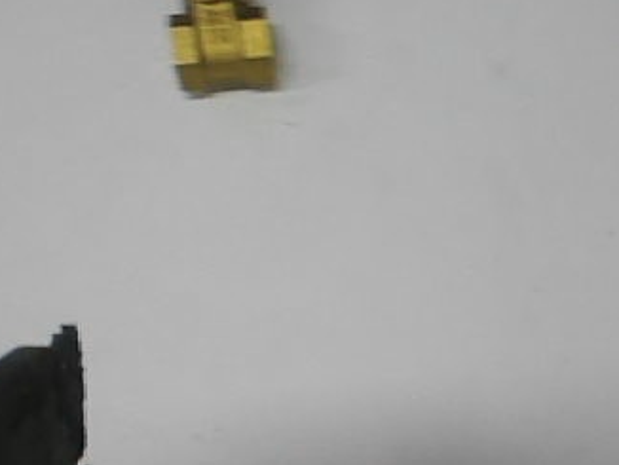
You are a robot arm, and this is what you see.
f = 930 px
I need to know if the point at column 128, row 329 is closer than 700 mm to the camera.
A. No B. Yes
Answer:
B.
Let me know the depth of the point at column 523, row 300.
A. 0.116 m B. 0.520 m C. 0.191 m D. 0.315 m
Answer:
D.
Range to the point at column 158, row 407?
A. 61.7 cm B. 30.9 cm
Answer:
B.
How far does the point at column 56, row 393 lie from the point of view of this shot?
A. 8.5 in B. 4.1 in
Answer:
B.
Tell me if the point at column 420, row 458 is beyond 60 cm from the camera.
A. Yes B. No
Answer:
B.
